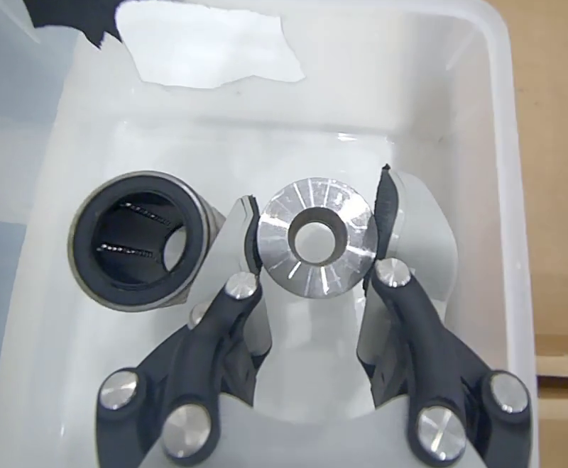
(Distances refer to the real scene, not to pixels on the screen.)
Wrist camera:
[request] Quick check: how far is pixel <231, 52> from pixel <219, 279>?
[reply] About 102 mm apart.
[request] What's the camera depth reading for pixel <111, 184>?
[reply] Close to 135 mm.
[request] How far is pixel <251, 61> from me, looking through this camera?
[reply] About 149 mm from the camera.
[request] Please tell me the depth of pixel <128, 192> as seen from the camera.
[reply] Maybe 135 mm.
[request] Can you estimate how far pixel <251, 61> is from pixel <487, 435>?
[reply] Roughly 155 mm.
